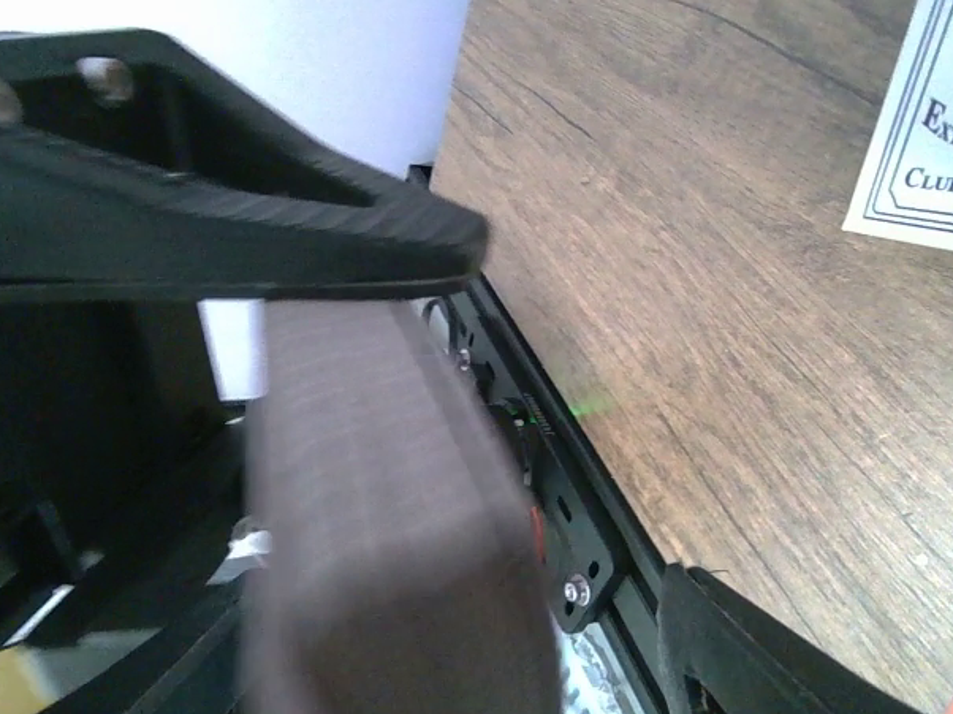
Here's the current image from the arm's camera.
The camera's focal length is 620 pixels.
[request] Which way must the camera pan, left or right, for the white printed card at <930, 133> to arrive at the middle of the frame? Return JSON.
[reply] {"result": "right"}
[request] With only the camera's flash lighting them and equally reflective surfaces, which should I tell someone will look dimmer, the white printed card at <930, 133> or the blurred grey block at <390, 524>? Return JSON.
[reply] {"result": "the white printed card"}
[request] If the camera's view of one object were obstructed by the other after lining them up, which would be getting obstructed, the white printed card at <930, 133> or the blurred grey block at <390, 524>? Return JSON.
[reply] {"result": "the white printed card"}
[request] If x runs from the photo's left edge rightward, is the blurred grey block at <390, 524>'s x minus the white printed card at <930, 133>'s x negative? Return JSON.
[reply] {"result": "yes"}
